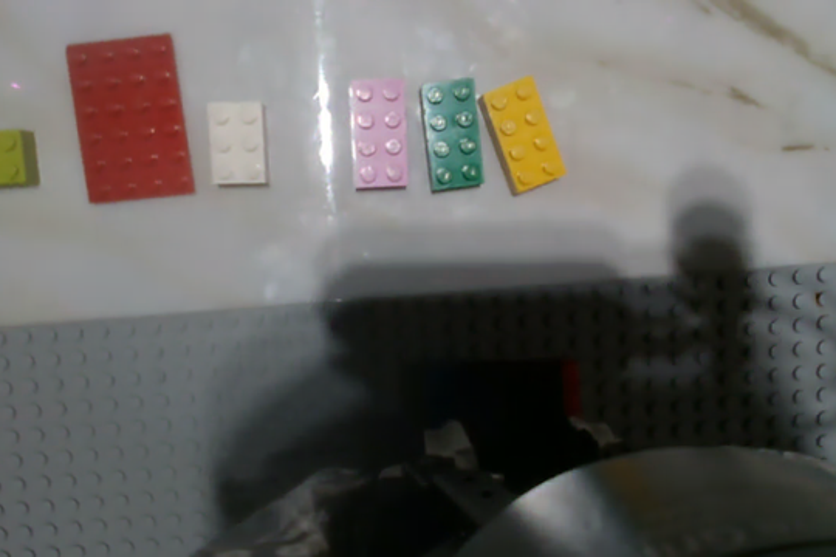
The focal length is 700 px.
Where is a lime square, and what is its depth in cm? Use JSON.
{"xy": [3, 157], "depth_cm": 20.9}
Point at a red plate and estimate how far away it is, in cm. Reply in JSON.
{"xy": [123, 118], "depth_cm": 21.6}
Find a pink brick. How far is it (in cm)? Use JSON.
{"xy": [380, 135], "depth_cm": 21.4}
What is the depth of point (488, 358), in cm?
22.7
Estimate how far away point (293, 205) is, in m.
0.221
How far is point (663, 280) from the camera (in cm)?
22.7
